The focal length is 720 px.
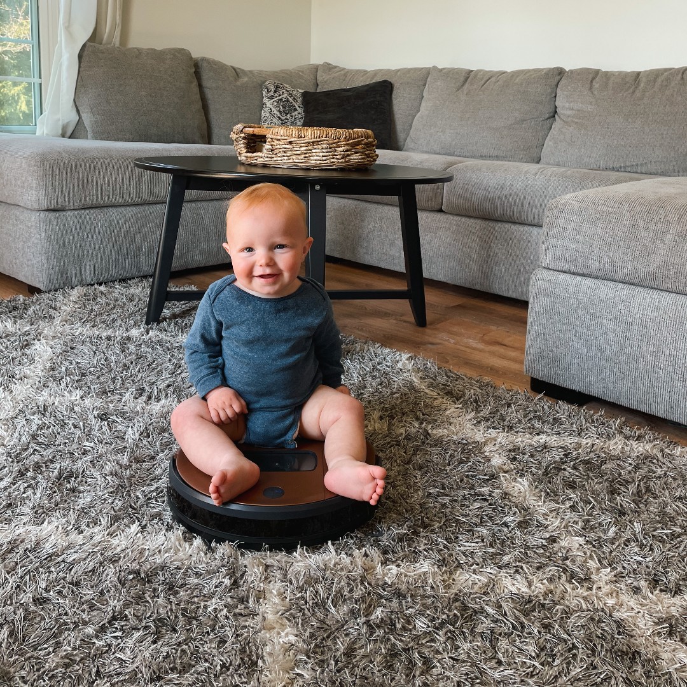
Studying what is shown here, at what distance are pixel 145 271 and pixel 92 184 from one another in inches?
14.7

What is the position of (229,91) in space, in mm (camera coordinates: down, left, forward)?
(-1198, 542, 3436)

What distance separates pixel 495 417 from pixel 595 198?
535mm

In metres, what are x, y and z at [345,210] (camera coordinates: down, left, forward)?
(-0.54, -0.01, 2.95)

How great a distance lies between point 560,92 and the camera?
118 inches

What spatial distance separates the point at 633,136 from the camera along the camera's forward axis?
271 centimetres

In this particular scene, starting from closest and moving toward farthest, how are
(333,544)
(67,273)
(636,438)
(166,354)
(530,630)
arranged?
(530,630) → (333,544) → (636,438) → (166,354) → (67,273)

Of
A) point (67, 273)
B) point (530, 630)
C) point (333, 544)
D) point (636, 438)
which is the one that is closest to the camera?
point (530, 630)

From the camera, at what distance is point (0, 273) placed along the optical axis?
8.50 ft

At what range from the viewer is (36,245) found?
7.53 feet

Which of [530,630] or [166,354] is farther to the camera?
[166,354]

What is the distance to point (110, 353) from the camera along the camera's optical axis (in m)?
1.81

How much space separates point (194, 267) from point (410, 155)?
0.98m

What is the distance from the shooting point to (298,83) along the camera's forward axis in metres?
3.74

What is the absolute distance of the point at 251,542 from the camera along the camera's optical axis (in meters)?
1.02

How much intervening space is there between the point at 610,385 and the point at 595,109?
167cm

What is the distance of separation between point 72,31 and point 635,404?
2.74 m

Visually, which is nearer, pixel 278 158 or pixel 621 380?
pixel 621 380

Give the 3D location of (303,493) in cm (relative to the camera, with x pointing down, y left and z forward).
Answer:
(22, 6, 104)

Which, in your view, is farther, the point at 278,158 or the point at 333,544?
the point at 278,158

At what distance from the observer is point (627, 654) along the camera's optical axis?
33.7 inches

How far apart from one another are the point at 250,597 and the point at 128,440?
1.73ft

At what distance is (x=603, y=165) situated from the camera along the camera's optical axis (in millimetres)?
2770
